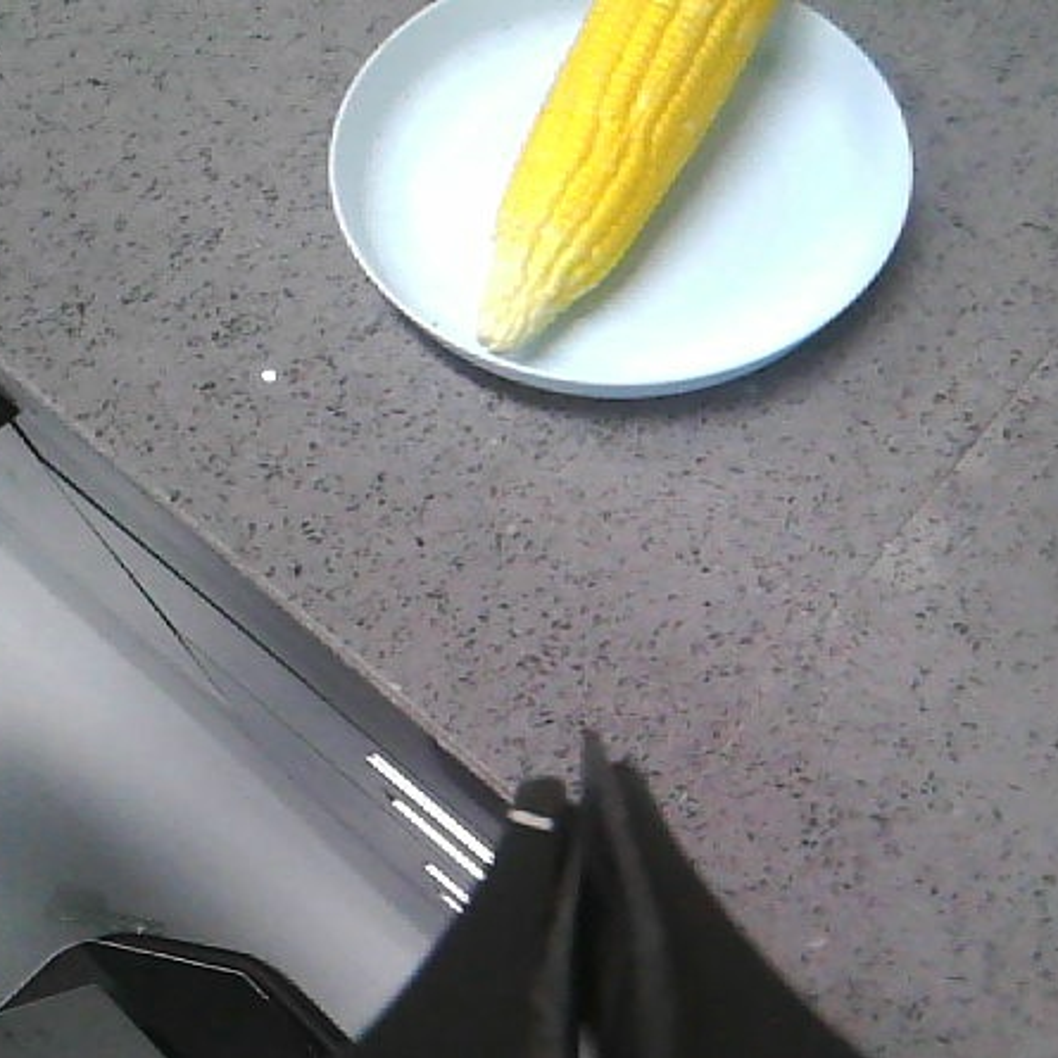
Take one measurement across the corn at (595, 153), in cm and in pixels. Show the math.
Actual size ≈ 4.4 cm
Edge pixels: (536, 121), (665, 192)
Apparent size = √((665 - 536)² + (192 - 121)²) = 147 px
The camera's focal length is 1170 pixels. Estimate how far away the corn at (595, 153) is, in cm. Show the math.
Depth = focal length × actual size / apparent size = 1170 × 4.4 / 147 = 35.0 cm
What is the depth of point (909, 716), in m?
0.308
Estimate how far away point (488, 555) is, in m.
0.331
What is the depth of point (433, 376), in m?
0.360
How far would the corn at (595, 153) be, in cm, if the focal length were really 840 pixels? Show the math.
Depth = focal length × actual size / apparent size = 840 × 4.4 / 147 = 25.1 cm
